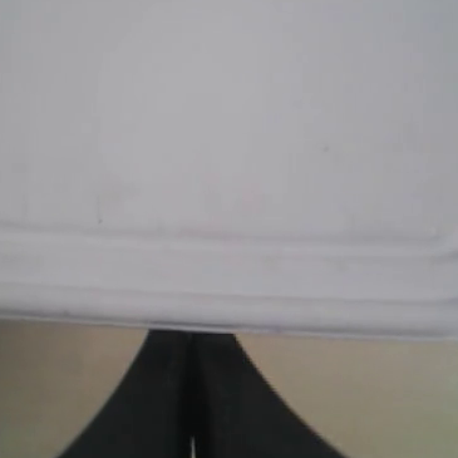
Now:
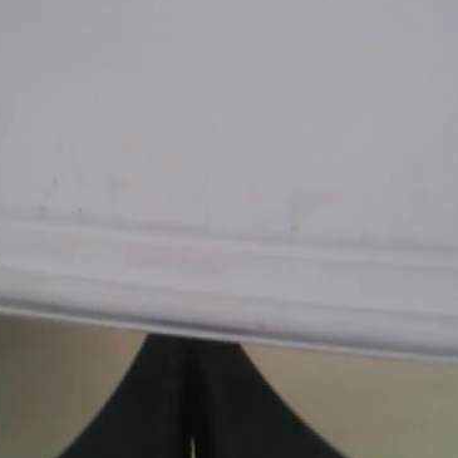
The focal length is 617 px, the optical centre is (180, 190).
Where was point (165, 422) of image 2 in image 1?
on the gripper
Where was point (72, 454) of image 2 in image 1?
on the gripper
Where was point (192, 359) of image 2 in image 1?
on the gripper
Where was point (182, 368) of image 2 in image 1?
on the gripper
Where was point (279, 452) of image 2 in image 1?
on the gripper
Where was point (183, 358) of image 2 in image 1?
on the gripper
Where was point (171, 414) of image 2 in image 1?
on the gripper
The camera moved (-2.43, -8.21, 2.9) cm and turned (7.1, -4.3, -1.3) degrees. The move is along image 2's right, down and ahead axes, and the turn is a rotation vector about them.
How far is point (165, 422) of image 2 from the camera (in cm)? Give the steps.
In image 1: it moves with the camera, so can't triangulate
Depth by eye ≈ 8.0 cm
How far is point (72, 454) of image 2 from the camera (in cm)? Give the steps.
In image 1: it moves with the camera, so can't triangulate
Depth by eye ≈ 7.3 cm
